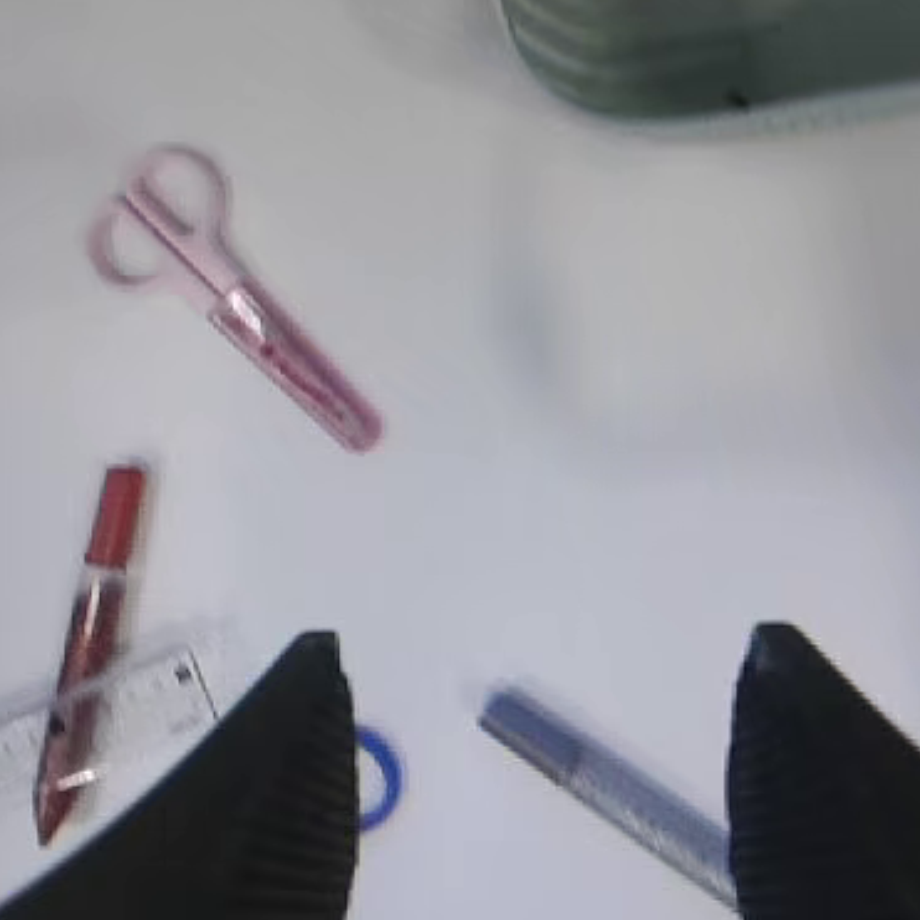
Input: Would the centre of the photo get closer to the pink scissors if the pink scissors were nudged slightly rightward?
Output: Yes.
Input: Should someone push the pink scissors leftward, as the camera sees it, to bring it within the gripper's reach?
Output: No.
